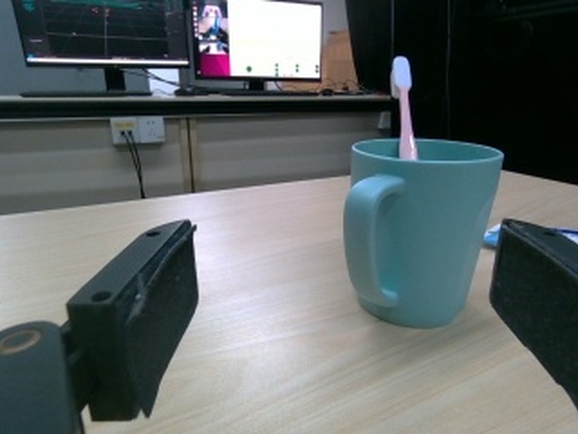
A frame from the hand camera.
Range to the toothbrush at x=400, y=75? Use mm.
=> I'd say 280 mm.
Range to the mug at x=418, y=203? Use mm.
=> I'd say 198 mm.
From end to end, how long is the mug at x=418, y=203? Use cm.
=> About 12.5 cm.
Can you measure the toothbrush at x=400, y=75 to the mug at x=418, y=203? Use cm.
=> Close to 12.6 cm.
